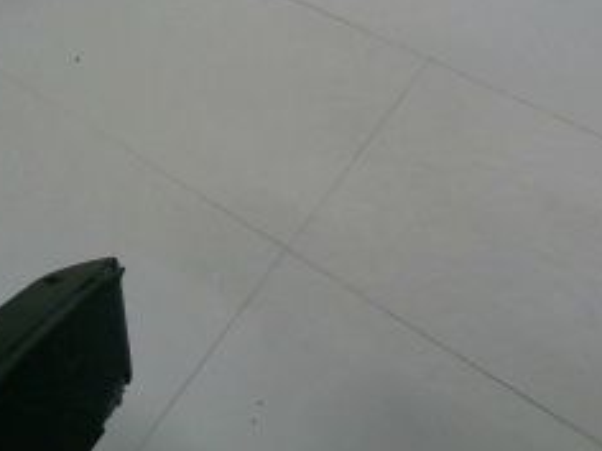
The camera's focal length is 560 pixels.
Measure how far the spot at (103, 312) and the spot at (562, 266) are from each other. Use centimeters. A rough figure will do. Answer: In the real scene, the spot at (103, 312) and the spot at (562, 266) are separated by 14 cm, point to point.
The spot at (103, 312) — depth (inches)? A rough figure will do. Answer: The camera sees the spot at (103, 312) at a depth of 3 in.
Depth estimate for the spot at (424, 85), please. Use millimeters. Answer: From the lens, the spot at (424, 85) is about 209 mm away.
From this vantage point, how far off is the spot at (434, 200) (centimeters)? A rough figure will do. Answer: From where the picture was taken, the spot at (434, 200) is about 19 cm away.
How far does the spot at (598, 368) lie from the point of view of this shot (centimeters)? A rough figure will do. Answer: Looking through the camera, the spot at (598, 368) is about 16 cm away.
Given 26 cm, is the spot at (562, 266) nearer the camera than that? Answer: yes
